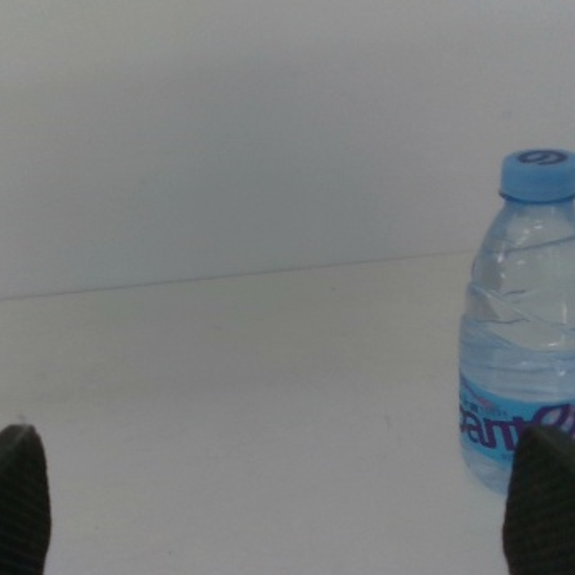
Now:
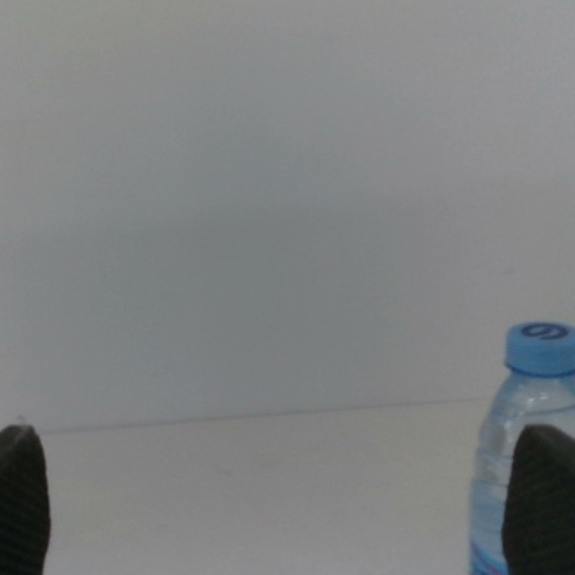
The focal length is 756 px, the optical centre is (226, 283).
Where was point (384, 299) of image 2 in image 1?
[377, 149]
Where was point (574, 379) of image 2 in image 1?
[571, 206]
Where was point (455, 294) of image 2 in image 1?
[450, 141]
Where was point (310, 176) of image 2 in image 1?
[299, 17]
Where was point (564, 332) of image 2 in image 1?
[562, 158]
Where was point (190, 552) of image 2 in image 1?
[184, 401]
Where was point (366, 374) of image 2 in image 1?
[358, 228]
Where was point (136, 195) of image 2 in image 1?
[114, 43]
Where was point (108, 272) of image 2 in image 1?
[89, 129]
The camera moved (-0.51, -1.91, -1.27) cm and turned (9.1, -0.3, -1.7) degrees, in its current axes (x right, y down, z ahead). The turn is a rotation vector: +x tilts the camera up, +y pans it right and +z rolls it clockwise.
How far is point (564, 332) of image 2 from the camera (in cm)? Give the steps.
In image 1: (562, 158)
Lens distortion: small
Without the rotation = (562, 158) rotated by (-9.1, 0.3, 1.7) degrees = (564, 289)
Shift in y = 289 - 332 = -43 px
Pixels from centre = 289 - 283 = 6 px
Depth = (focal length · move down - pixels from centre · move ahead) / shift = (756 · (-1.91) - 6 · (-1.27)) / (-43) = (-1443.96 - (-7.62)) / (-43) = -1436.34 / (-43) = 33.4 cm
